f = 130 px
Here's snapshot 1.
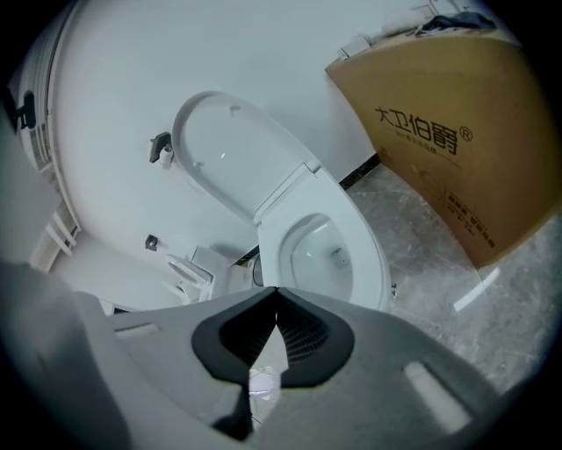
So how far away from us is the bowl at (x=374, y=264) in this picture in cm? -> 22.9 cm
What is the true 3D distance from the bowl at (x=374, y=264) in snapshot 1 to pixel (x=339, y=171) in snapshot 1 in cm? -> 71.2 cm
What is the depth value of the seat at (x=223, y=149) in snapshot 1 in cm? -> 44.6 cm
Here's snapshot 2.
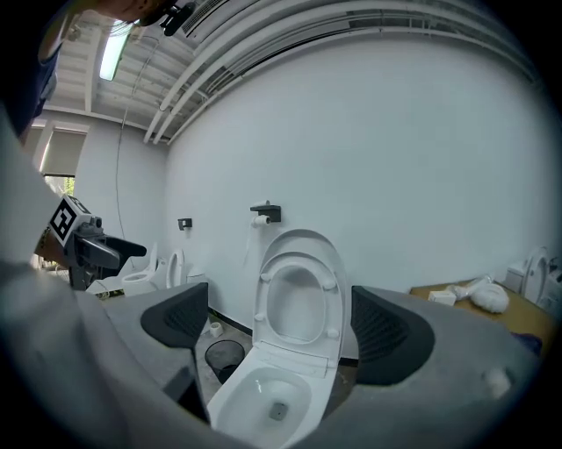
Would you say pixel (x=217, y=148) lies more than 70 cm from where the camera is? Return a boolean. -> True
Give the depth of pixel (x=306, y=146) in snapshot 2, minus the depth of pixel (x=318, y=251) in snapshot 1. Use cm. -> 15.3 cm
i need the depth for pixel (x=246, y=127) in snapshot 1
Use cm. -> 40.0 cm
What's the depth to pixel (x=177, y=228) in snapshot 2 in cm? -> 155.1 cm
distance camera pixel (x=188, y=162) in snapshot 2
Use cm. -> 138.8 cm
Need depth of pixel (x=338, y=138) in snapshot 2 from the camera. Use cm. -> 62.7 cm
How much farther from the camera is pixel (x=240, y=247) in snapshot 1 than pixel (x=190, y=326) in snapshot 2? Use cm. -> 124.5 cm
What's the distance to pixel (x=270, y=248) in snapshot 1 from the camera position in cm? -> 50.7 cm
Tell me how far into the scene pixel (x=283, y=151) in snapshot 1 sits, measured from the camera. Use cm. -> 44.3 cm
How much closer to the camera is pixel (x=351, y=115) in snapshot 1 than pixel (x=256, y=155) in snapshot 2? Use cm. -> 34.7 cm
